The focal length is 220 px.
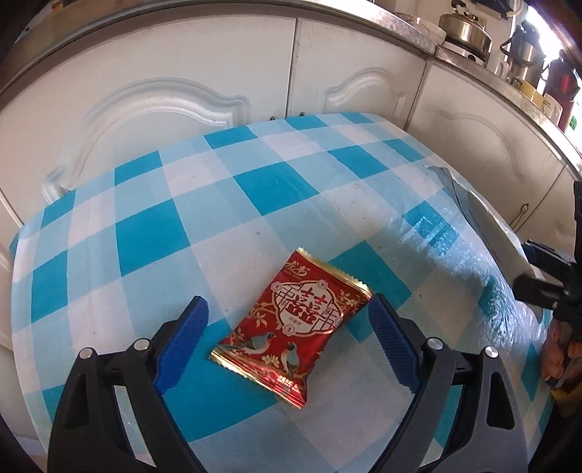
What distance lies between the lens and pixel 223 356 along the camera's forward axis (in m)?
0.10

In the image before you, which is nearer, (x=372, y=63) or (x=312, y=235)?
(x=312, y=235)

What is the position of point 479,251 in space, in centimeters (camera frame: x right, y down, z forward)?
(21.0, 1.6, 17.6)

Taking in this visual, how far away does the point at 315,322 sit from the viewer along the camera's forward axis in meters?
0.10

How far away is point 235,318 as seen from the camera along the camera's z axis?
0.12 meters

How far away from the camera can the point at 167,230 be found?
0.15 meters

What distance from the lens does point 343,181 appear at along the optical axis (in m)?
0.21

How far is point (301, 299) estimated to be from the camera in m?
0.12

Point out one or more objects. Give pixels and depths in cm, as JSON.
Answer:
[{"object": "red snack packet", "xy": [294, 324], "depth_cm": 10.3}]

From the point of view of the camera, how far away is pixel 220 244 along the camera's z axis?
0.481ft

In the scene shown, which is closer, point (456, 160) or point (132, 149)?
point (132, 149)

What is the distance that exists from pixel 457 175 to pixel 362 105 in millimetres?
223

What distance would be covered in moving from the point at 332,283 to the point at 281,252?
0.04 m

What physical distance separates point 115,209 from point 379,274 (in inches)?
8.81

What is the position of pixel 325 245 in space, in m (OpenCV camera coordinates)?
(0.027, 0.005, 0.157)

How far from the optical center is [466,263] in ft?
0.54

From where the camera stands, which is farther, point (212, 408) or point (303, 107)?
point (303, 107)

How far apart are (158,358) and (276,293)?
2.81 inches
